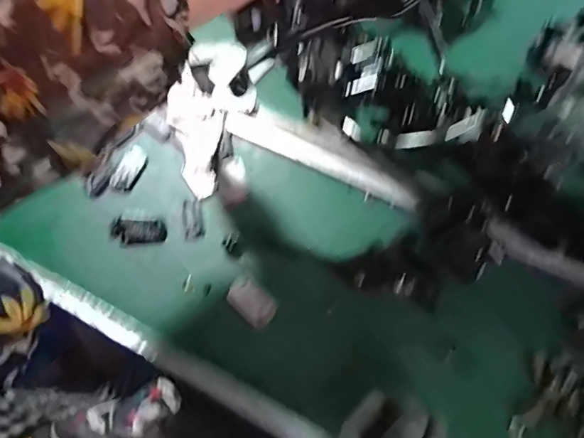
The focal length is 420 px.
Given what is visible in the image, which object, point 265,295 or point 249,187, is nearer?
point 265,295

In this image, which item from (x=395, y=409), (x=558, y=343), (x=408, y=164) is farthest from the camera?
(x=408, y=164)

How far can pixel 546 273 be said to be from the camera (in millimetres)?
418

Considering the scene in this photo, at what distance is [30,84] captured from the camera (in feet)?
0.837

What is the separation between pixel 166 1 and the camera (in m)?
0.248

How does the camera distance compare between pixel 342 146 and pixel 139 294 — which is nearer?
pixel 139 294

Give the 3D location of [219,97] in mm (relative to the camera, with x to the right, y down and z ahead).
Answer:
(-88, -149, 509)

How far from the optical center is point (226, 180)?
0.478m

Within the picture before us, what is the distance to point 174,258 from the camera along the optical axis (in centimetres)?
44.7

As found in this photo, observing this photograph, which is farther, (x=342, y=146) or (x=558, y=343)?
(x=342, y=146)

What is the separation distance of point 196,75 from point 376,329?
1.227 ft

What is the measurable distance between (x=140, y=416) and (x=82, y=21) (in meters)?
0.222

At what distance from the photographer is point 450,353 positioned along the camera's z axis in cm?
41.2

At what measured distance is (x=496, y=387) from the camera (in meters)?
0.389

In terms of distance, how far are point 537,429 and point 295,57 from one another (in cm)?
46.4

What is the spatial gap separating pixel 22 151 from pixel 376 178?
13.53 inches

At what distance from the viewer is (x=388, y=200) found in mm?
464

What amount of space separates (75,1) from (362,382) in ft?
1.159

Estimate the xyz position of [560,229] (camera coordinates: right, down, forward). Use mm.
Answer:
(263, 10, 406)

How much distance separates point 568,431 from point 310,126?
1.299 ft

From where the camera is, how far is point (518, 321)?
41.2cm

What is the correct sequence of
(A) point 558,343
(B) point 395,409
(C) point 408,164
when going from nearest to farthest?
(B) point 395,409
(A) point 558,343
(C) point 408,164

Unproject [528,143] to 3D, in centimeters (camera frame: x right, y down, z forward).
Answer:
(23.2, -7.3, 40.6)
